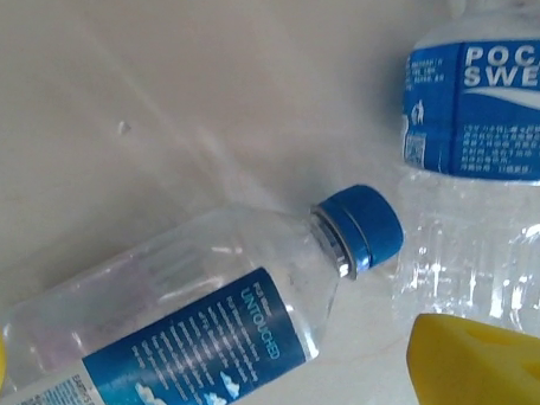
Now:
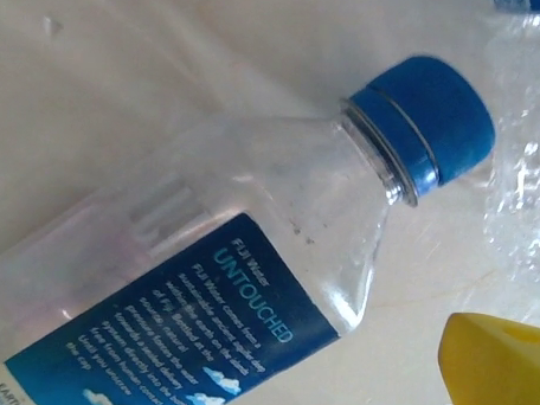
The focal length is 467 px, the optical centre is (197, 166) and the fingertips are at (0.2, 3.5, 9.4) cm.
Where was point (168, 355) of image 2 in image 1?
[199, 361]
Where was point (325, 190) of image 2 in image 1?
[305, 260]
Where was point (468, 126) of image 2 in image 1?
[388, 231]
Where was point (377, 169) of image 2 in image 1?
[335, 252]
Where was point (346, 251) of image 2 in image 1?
[317, 301]
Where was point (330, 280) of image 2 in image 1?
[306, 318]
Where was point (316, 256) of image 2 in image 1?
[301, 301]
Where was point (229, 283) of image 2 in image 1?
[247, 312]
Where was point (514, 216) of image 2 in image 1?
[411, 295]
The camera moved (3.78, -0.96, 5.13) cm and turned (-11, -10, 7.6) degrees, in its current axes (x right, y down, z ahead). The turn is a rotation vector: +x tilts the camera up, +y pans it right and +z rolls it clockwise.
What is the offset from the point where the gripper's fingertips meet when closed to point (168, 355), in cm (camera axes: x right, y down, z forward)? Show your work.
Same point in image 1: (199, 361)
Lens distortion: small
Corrected for the turn = (199, 361) rotated by (11, 10, -7.6) degrees = (298, 258)
Disparity in x = 298 - 168 = 130 px
Pixels from centre = 298 - 197 = 101 px
Depth = (focal length * move right - pixels from centre * move ahead) / disparity = (467 * 3.78 - 101 * 5.13) / 130 = (1765.26 - 518.13) / 130 = 1247.13 / 130 = 9.6 cm
Right of the camera = (x - centre x) * depth / focal length = (168 - 197) * 9.6 / 467 = -0.6 cm
Down from the camera = (y - centre y) * depth / focal length = (355 - 166) * 9.6 / 467 = 3.9 cm
From the fingertips = (right, down, depth) - fingertips = (-0.6, 3.9, 9.6) - (0.2, 3.5, 9.4) = (-0.8, 0.4, 0.2) cm
Between the fingers? yes
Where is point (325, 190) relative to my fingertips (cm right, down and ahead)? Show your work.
Same point in image 1: (305, 260)
Lens distortion: small
Corrected for the turn = (305, 260) rotated by (11, 10, -7.6) degrees = (399, 151)
Disparity in x = 399 - 325 = 74 px
Pixels from centre = 399 - 197 = 202 px
Depth = (focal length * move right - pixels from centre * move ahead) / disparity = (467 * 3.78 - 202 * 5.13) / 74 = (1765.26 - 1036.26) / 74 = 729 / 74 = 9.9 cm
Right of the camera = (x - centre x) * depth / focal length = (325 - 197) * 9.9 / 467 = 2.7 cm
Down from the camera = (y - centre y) * depth / focal length = (190 - 166) * 9.9 / 467 = 0.5 cm
From the fingertips = (right, down, depth) - fingertips = (2.7, 0.5, 9.9) - (0.2, 3.5, 9.4) = (2.5, -3.0, 0.5) cm
Between the fingers? no
